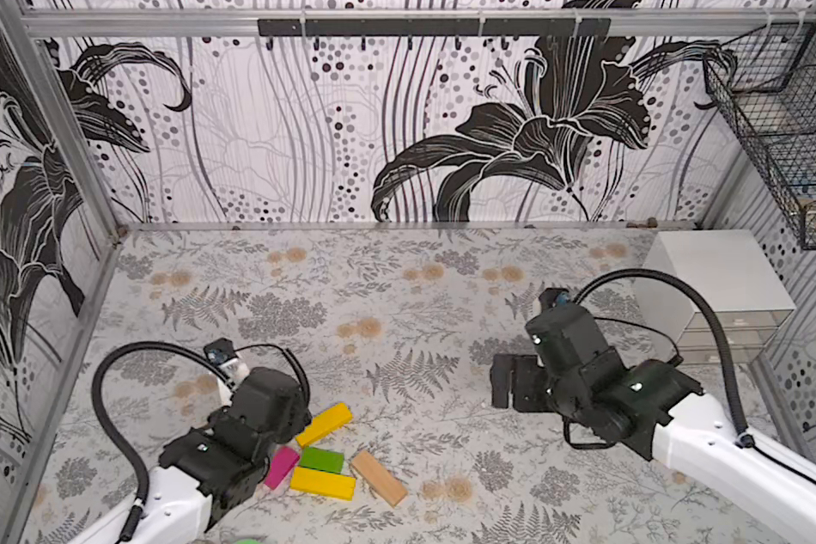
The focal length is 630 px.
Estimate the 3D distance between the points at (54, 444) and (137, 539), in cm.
54.2
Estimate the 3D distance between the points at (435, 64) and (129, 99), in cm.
51.4
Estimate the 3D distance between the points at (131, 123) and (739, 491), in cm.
102.8
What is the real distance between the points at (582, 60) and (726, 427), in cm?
68.8
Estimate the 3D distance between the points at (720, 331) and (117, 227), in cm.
108.6
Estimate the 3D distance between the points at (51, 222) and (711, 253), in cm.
109.0
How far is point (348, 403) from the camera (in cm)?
99.3
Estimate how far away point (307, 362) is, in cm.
104.1
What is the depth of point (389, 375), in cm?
102.6
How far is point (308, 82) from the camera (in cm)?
104.0
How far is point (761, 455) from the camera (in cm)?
49.4
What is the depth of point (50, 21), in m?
0.935
